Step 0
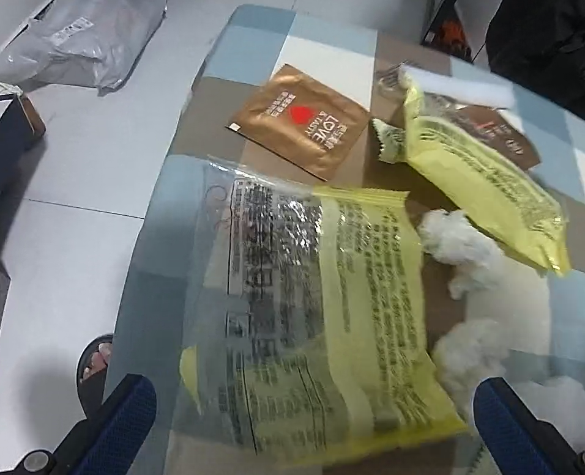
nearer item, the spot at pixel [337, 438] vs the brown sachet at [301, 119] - The spot at pixel [337, 438].
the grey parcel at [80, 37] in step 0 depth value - 629 mm.
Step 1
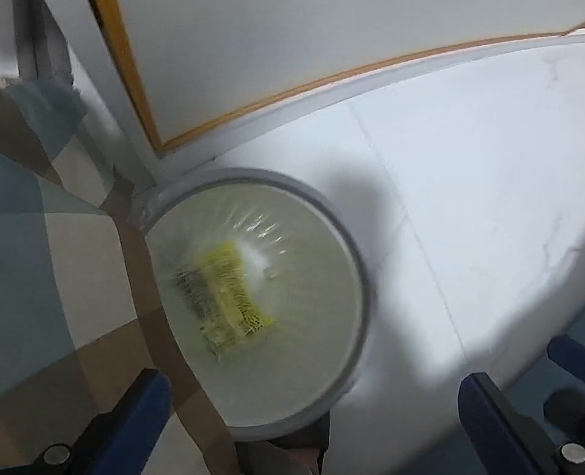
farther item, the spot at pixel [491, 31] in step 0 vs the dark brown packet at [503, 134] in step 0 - The spot at pixel [491, 31] in step 0.
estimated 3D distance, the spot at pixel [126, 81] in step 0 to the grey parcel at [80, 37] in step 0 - 160 mm.
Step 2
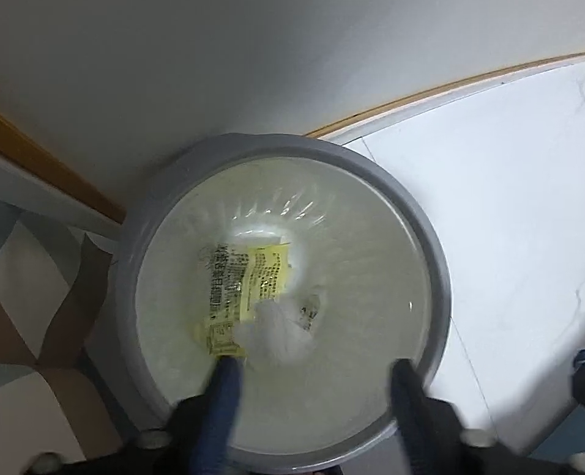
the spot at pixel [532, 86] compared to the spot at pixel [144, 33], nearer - The spot at pixel [144, 33].
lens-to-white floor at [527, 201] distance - 421 mm.
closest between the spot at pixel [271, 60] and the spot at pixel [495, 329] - The spot at pixel [271, 60].
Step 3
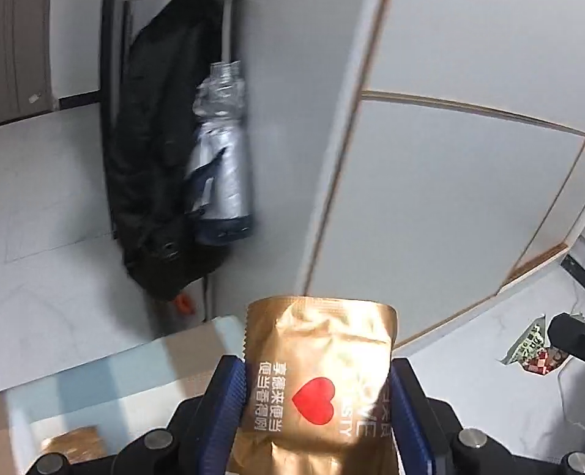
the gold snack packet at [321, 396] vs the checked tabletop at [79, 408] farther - The checked tabletop.
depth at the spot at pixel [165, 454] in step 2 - 68 mm.
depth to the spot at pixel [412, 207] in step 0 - 190 mm.
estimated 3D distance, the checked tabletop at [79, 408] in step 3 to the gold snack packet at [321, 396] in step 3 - 307 mm.
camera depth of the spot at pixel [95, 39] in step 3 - 1800 mm.
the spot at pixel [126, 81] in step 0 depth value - 749 mm.
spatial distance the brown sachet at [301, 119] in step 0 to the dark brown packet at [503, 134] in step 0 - 141 mm.
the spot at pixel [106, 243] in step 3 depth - 1082 mm.
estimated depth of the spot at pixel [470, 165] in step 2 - 406 mm.
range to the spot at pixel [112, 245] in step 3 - 1081 mm.
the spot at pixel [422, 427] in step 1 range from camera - 493 mm.
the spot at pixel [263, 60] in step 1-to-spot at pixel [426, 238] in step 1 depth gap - 248 mm.
